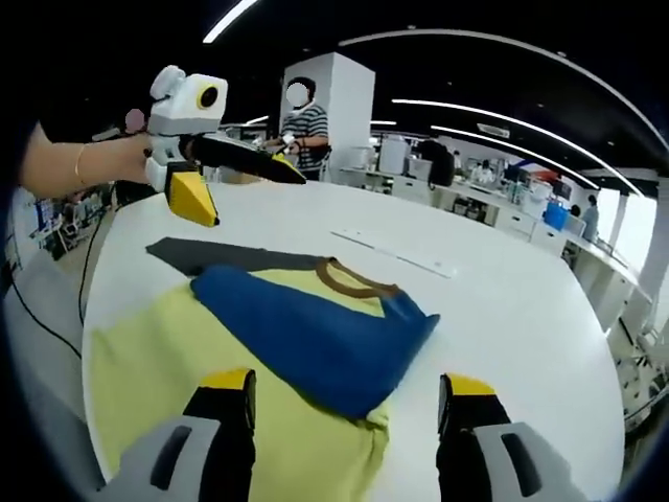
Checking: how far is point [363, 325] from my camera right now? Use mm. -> ~239mm
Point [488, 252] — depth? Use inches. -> ~20.2in
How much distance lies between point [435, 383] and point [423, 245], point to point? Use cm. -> ~37.0cm
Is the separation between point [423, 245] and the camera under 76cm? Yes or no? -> Yes
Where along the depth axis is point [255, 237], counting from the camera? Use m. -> ~0.473m
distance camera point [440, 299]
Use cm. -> ~32.1cm
